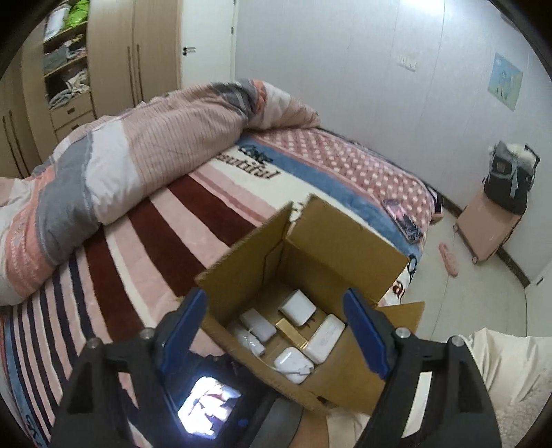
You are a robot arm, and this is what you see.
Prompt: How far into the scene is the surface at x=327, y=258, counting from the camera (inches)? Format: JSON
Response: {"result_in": 10.2}

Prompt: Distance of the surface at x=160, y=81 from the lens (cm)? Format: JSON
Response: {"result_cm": 135.0}

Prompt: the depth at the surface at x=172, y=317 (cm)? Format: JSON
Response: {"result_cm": 8.2}

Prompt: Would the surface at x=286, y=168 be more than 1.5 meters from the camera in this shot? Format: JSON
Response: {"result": false}

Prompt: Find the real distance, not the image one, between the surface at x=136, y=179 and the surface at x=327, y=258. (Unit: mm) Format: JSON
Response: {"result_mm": 469}

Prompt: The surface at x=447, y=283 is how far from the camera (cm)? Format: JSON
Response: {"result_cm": 95.9}

